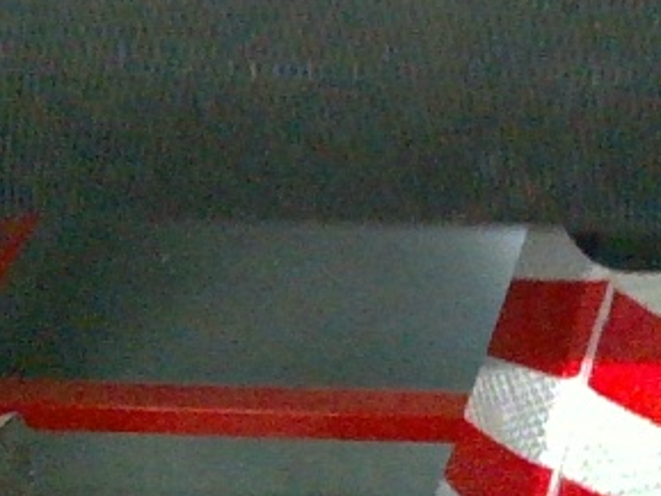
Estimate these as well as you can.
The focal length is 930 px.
Query: How far from the camera would you say the point at column 454, row 462 is?
[A] 0.214 m [B] 0.681 m [C] 0.382 m
Result: [B]
Query: The point at column 630, row 362 vs the point at column 126, row 46: is the first one nearer the camera?
[A] Yes [B] No
Result: [B]
Query: Estimate, in the real 3D scene, the distance from the point at column 630, row 362 to the point at column 572, row 467.
[A] 0.074 m [B] 0.034 m
Result: [A]
Query: Please report the distance between the lens and the point at column 572, row 467.
[A] 0.316 m [B] 0.549 m
Result: [B]
